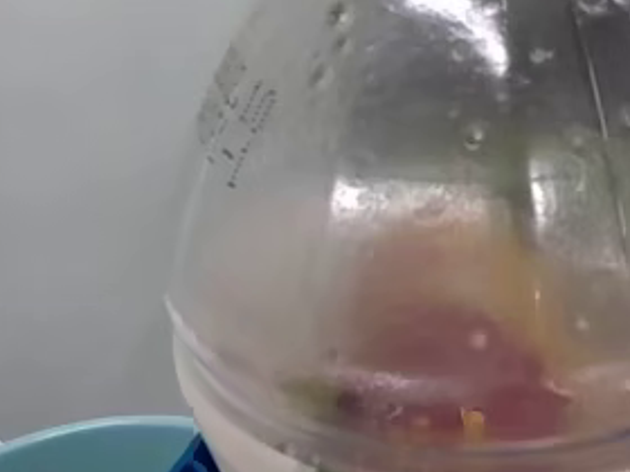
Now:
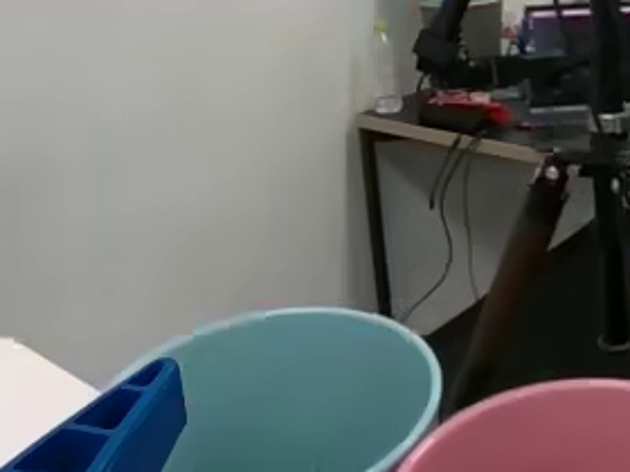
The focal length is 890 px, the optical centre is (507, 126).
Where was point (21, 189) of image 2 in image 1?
out of view
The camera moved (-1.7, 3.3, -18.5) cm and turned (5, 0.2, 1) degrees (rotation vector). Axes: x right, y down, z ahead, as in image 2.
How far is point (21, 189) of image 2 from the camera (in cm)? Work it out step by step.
Same point in image 1: out of view, so can't triangulate
Depth by eye ~ 143.8 cm
